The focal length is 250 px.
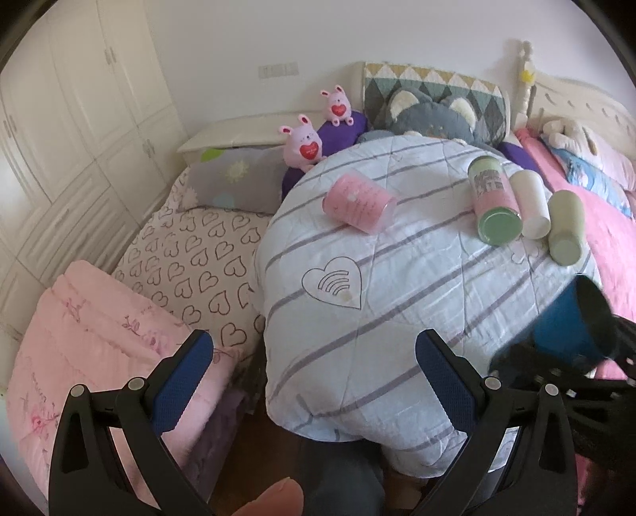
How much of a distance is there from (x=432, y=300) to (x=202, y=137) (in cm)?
156.7

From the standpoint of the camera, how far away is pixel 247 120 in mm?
1316

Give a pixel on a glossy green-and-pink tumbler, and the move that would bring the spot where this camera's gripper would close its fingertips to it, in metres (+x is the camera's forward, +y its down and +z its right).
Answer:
(495, 201), offset (0.095, -0.107, 0.216)

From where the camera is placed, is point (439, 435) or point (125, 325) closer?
point (439, 435)

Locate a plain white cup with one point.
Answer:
(531, 206)

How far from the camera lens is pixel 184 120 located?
1475 millimetres

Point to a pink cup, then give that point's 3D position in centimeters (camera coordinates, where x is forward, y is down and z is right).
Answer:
(360, 205), at (26.0, -6.2, 5.1)

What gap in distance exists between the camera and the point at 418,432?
156 mm

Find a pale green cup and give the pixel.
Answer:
[567,228]

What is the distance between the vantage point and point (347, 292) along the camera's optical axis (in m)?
0.245

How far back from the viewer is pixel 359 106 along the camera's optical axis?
907 mm

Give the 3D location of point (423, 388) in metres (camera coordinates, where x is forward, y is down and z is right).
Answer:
(0.176, 0.109, 0.095)

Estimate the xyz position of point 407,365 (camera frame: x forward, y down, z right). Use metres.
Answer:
(0.191, 0.091, 0.082)

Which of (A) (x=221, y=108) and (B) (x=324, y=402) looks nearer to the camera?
(B) (x=324, y=402)

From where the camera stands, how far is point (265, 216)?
0.973 meters

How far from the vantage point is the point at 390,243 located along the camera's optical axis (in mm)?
276

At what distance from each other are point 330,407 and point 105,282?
0.887m

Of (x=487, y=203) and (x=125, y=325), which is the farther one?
(x=125, y=325)

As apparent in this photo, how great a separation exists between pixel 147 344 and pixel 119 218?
127.9 cm

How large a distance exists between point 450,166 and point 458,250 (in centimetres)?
20.1

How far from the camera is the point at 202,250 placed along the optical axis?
36.18 inches
